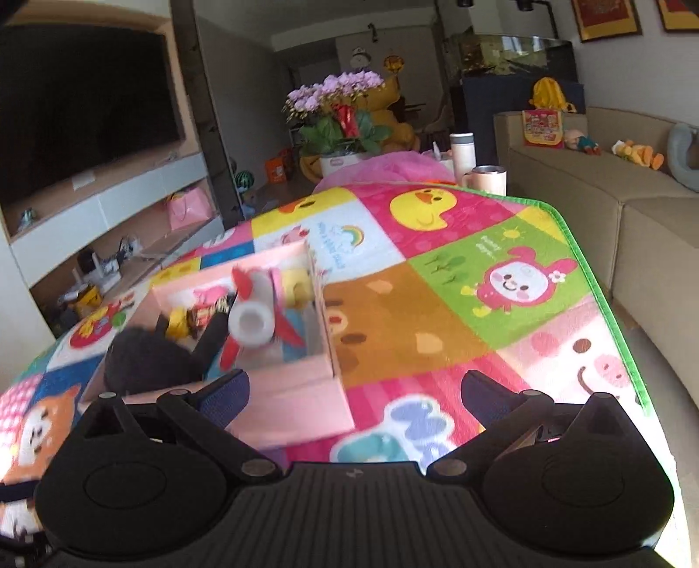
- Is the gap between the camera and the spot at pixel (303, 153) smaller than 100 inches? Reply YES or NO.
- YES.
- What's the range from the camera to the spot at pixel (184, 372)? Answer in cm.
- About 22.2 centimeters.
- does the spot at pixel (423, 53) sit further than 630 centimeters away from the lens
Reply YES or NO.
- NO.
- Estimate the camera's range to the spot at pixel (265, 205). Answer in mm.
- About 3032 millimeters.
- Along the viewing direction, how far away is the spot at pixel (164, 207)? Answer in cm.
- About 205.3 centimeters.
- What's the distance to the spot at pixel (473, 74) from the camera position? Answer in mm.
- About 1747 millimeters.
